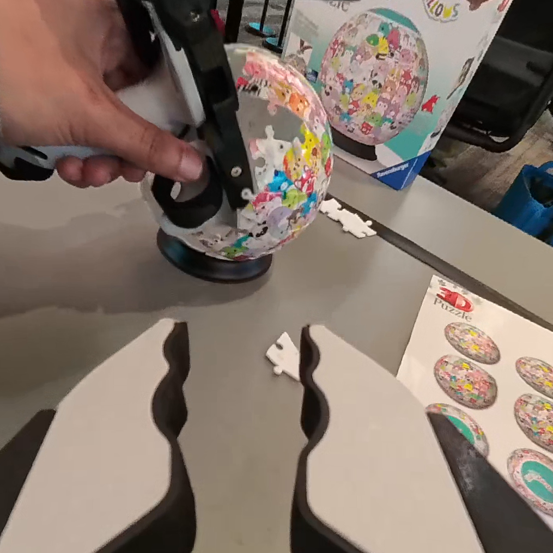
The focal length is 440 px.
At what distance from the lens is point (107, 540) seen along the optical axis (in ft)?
0.19

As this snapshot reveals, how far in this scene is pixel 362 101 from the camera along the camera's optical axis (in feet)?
1.72

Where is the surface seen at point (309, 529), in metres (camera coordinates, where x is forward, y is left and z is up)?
(0.064, -0.005, -0.040)

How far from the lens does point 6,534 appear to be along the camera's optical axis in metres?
0.06

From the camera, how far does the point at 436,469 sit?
7.6cm

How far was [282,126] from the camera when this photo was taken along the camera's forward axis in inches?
10.40

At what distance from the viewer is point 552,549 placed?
0.06 meters

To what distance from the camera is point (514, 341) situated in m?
0.37

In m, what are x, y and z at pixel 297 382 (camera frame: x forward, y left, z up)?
(0.270, -0.012, -0.068)

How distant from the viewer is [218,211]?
0.27 m

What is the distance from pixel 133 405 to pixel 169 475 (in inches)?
0.84

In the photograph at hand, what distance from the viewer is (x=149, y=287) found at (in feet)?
0.98

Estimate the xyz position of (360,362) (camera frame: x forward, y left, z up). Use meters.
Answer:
(0.107, -0.020, -0.022)

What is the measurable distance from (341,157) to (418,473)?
0.51 m
